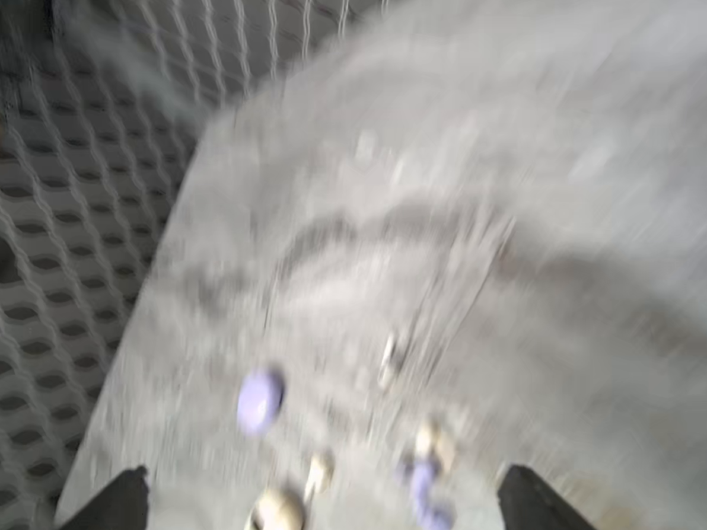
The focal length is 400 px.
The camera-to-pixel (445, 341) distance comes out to 30.0 cm.
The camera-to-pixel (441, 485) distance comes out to 26.1 cm.
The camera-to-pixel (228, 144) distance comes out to 70.6 cm.
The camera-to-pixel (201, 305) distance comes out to 53.6 cm.
